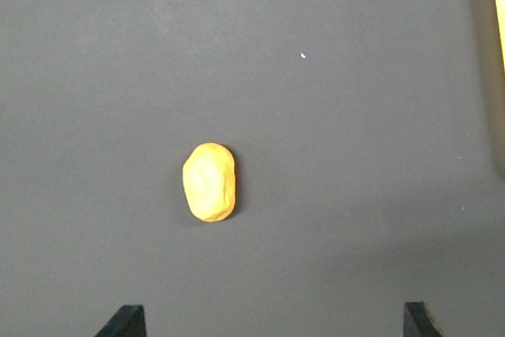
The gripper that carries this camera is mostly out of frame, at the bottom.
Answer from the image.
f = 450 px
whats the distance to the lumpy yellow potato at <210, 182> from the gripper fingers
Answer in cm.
about 35.7 centimeters
